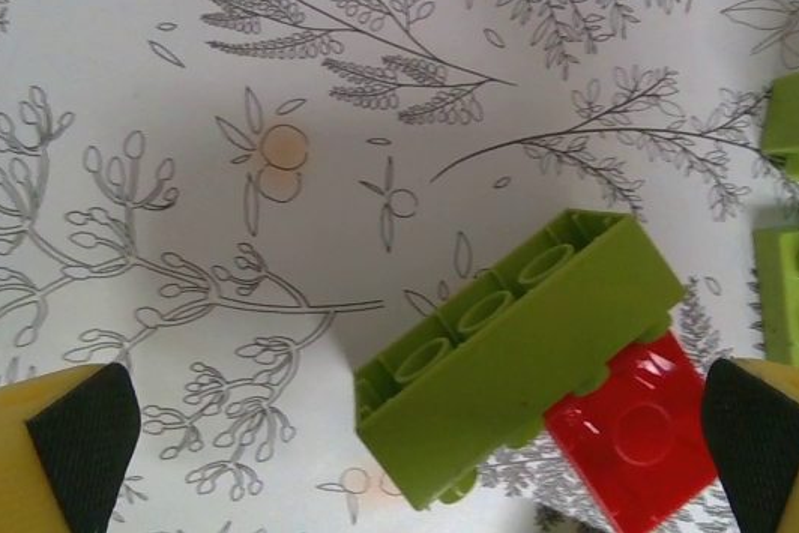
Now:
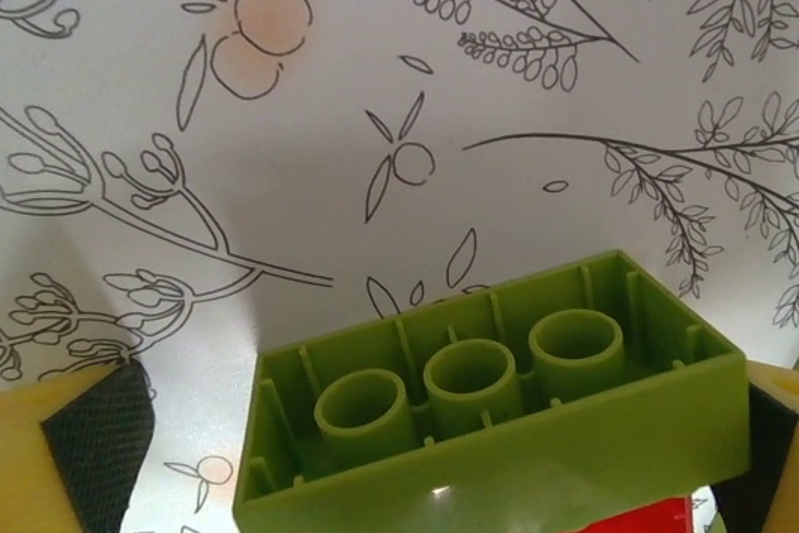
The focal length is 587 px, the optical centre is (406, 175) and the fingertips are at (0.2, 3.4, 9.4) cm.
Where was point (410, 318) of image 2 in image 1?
[443, 307]
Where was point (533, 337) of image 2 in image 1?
[521, 276]
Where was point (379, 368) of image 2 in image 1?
[430, 340]
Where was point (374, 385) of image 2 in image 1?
[429, 349]
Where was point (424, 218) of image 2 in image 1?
[425, 236]
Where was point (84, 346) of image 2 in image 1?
[236, 407]
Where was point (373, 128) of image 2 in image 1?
[368, 190]
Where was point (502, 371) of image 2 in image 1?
[504, 300]
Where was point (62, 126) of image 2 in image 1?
[184, 260]
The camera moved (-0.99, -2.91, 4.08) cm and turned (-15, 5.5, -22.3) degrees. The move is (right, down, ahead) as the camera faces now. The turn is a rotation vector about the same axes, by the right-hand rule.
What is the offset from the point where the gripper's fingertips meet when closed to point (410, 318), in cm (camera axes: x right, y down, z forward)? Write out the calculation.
Match in image 1: (443, 307)
Lens distortion: small
Without the rotation = (443, 307) rotated by (15, -5.5, 22.3) degrees = (365, 148)
Disparity in y = 148 - 318 = -170 px
Pixels from centre = 148 - 175 = -27 px
Depth = (focal length * move down - pixels from centre * move ahead) / disparity = (587 * (-2.91) - (-27) * 4.08) / (-170) = (-1708.17 - (-110.16)) / (-170) = -1598.01 / (-170) = 9.4 cm
Right of the camera = (x - centre x) * depth / focal length = (410 - 406) * 9.4 / 587 = 0.1 cm
Down from the camera = (y - centre y) * depth / focal length = (318 - 175) * 9.4 / 587 = 2.3 cm
From the fingertips = (right, down, depth) - fingertips = (0.1, 2.3, 9.4) - (0.2, 3.4, 9.4) = (-0.1, -1.1, 0.0) cm
Is that point where the fingertips would close? maybe
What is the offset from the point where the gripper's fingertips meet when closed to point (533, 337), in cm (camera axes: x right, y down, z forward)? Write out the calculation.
Match in image 1: (521, 276)
Lens distortion: small
Without the rotation = (521, 276) rotated by (15, -5.5, 22.3) degrees = (447, 149)
Disparity in y = 149 - 337 = -188 px
Pixels from centre = 149 - 175 = -26 px
Depth = (focal length * move down - pixels from centre * move ahead) / disparity = (587 * (-2.91) - (-26) * 4.08) / (-188) = (-1708.17 - (-106.08)) / (-188) = -1602.09 / (-188) = 8.5 cm
Right of the camera = (x - centre x) * depth / focal length = (533 - 406) * 8.5 / 587 = 1.8 cm
Down from the camera = (y - centre y) * depth / focal length = (337 - 175) * 8.5 / 587 = 2.3 cm
From the fingertips = (right, down, depth) - fingertips = (1.8, 2.3, 8.5) - (0.2, 3.4, 9.4) = (1.6, -1.1, -0.9) cm
Is that point where the fingertips would close? maybe
